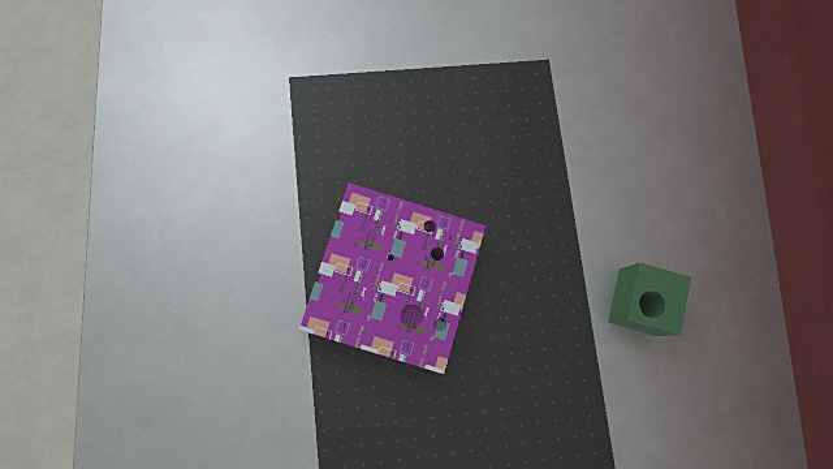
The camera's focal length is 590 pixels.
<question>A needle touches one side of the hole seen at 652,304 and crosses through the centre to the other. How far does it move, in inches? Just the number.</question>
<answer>1.1</answer>
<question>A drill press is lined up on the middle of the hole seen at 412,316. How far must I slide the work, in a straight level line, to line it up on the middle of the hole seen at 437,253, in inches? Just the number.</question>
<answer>2.8</answer>
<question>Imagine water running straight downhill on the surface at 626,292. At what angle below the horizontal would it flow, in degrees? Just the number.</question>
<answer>90</answer>
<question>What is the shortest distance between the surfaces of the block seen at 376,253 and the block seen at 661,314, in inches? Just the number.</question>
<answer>6.6</answer>
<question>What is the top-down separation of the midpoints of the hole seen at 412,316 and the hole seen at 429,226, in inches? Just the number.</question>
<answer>3.8</answer>
